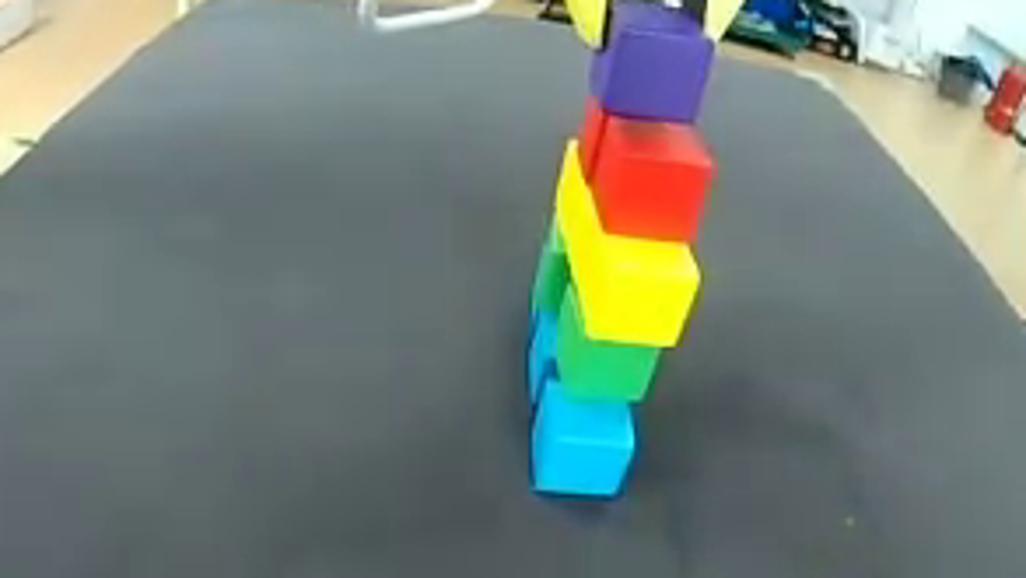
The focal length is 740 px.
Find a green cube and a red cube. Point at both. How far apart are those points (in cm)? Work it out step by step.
Green cube: at (607, 373), depth: about 25.3 cm
Red cube: at (649, 173), depth: about 22.7 cm
Difference across the image: about 6.4 cm
Depth difference = 25.3 - 22.7 = 2.6 cm
Total distance = sqrt(difference across the image^2 + depth difference^2) = sqrt(6.4^2 + 2.6^2) = 6.9 cm
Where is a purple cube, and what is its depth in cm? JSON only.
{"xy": [656, 61], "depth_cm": 21.6}
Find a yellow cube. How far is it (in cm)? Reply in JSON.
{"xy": [632, 285], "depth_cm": 23.1}
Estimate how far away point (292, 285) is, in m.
0.327
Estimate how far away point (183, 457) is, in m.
0.243
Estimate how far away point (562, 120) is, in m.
0.525
